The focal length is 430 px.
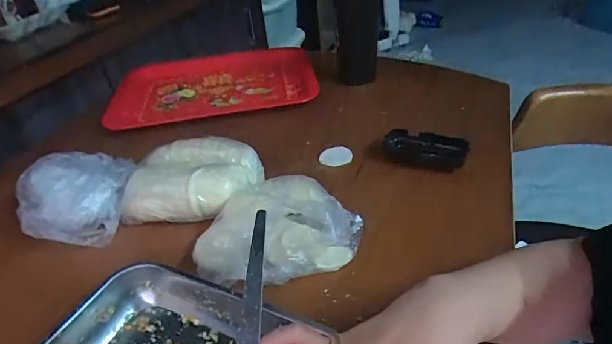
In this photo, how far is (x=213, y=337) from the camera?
0.391m

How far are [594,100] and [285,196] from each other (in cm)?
79.2

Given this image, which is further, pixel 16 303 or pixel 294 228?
pixel 16 303

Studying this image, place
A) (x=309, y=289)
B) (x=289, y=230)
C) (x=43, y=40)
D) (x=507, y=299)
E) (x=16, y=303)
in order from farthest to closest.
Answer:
(x=43, y=40) → (x=16, y=303) → (x=289, y=230) → (x=309, y=289) → (x=507, y=299)

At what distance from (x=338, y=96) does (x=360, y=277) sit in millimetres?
408

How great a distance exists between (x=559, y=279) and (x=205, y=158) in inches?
15.77

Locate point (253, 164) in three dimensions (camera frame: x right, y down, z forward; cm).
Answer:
(-6.9, -0.9, 55.3)

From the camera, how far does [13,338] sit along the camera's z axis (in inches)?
29.09

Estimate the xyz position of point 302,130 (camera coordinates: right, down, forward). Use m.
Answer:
(-0.008, -0.080, 0.828)

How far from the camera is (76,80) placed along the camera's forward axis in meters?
0.929

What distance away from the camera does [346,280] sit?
0.435 metres

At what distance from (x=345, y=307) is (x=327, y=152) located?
0.851 feet

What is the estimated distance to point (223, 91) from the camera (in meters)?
0.865

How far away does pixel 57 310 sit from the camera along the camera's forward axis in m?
0.786

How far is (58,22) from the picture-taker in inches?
38.72

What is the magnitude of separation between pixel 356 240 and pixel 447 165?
0.187m

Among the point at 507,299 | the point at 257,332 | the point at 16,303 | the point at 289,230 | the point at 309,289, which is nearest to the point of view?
the point at 507,299

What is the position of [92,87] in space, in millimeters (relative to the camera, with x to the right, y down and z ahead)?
(-464, -184, 937)

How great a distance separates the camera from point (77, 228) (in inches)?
19.47

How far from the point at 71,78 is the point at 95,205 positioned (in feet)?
1.832

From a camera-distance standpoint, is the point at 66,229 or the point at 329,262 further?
the point at 66,229

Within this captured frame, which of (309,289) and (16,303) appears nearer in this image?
(309,289)

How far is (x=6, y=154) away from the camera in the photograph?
2.691 ft
